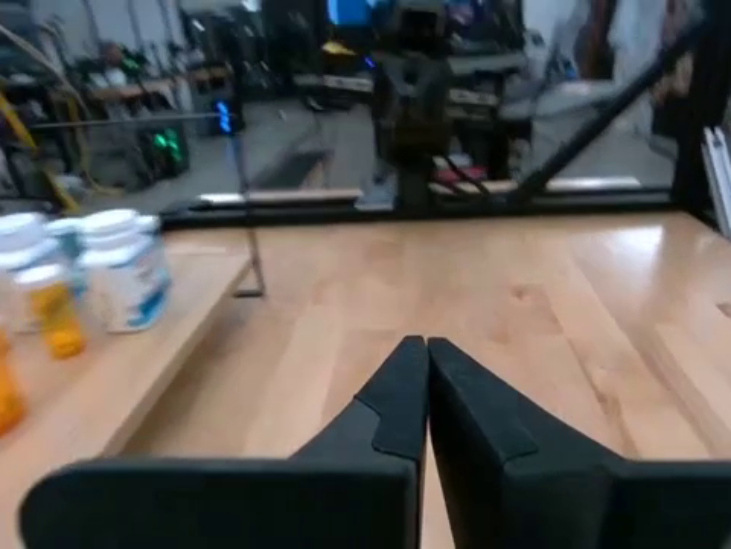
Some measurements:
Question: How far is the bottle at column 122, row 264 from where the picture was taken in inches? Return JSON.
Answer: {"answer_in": 13.5}

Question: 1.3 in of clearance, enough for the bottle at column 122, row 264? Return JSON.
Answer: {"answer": false}

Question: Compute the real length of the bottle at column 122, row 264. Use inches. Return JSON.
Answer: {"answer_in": 3.5}

